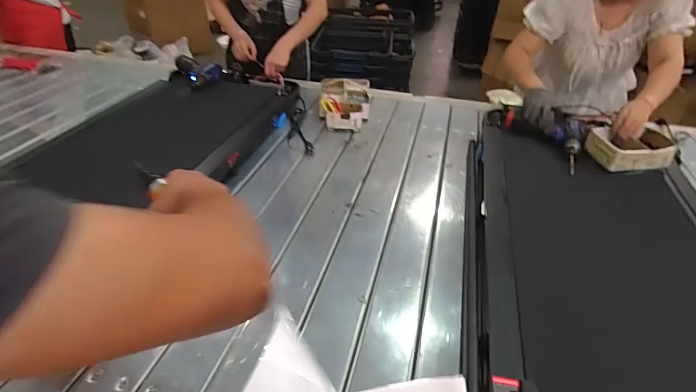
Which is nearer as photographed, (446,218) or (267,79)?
(446,218)

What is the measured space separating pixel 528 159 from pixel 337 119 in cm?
60.9

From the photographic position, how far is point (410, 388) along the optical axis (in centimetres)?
20.8

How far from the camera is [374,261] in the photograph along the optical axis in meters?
0.879

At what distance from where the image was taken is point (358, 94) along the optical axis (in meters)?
1.522

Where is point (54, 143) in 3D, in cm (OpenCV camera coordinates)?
(-82.7, -14.8, 115.9)

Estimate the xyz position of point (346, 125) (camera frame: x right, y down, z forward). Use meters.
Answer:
(-0.006, -0.236, 1.385)

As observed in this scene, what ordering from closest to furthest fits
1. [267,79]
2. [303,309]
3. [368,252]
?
[303,309] < [368,252] < [267,79]

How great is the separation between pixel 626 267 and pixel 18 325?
1.015m

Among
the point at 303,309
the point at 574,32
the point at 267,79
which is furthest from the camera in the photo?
the point at 267,79

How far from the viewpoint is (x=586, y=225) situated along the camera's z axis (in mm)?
988

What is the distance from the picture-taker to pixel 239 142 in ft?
3.836

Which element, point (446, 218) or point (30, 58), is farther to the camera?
point (30, 58)

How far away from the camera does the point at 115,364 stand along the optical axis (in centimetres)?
66.0

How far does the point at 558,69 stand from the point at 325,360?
1.330 m

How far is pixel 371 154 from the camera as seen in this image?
1281 millimetres

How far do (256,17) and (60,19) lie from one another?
55.75 inches

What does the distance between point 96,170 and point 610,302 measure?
1.434m

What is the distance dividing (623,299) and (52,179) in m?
1.462

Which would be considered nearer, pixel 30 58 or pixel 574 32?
pixel 574 32

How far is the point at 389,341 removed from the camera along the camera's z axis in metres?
0.719

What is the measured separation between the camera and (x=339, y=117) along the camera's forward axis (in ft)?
4.532

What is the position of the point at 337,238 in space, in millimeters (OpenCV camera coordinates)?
(-23, 97, 939)
